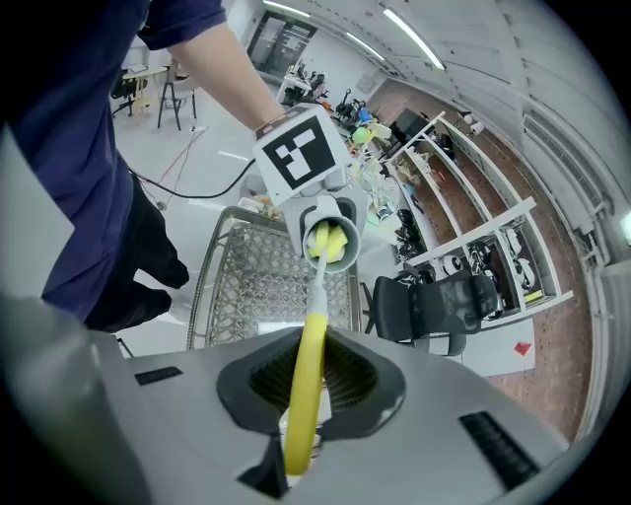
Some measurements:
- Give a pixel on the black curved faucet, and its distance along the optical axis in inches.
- The camera can't see the black curved faucet from here.
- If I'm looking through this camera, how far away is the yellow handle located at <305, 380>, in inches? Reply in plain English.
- Depth: 2.0 inches.
